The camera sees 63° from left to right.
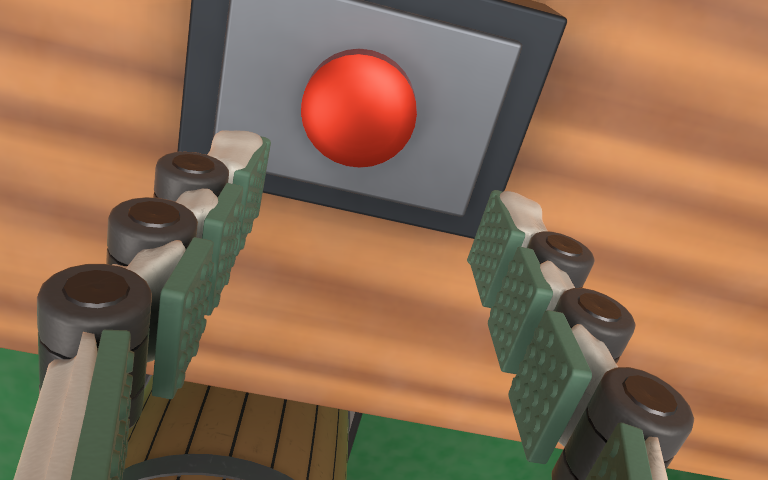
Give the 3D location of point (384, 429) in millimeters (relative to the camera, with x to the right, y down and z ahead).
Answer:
(1, 490, 1607)

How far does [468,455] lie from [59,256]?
1.496m

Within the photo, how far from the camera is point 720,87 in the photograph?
284 mm

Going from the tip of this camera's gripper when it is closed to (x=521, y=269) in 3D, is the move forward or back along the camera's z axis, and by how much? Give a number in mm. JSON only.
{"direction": "back", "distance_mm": 18}

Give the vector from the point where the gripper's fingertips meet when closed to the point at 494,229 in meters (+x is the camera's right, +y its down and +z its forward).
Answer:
(0.030, -0.001, 0.005)

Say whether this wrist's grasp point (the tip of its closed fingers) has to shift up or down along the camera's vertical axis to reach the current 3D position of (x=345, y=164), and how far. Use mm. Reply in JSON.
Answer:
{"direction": "up", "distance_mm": 28}

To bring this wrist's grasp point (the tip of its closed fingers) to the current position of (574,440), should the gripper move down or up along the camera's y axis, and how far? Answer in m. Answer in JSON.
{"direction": "down", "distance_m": 0.035}

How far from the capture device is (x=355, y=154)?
0.240 m

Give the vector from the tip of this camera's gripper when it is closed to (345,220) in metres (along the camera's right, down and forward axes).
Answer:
(-0.017, -0.008, 0.166)

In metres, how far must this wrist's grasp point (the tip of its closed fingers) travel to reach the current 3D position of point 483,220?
0.033

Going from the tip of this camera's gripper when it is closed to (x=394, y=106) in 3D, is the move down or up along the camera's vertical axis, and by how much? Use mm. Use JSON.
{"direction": "up", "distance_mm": 48}

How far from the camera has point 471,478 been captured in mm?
1697

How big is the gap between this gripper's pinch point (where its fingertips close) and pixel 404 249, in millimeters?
175

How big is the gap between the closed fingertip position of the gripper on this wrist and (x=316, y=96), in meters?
0.098

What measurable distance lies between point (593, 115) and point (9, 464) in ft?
6.170

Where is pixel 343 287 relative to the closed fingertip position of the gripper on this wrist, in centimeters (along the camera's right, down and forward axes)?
(-1.9, 2.7, 18.6)

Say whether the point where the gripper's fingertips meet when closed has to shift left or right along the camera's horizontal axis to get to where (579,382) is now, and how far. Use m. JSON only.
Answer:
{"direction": "right", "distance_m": 0.035}

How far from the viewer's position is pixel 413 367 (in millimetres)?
363

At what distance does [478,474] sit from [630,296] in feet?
4.872

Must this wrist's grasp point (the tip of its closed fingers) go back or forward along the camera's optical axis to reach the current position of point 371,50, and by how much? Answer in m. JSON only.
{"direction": "forward", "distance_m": 0.084}
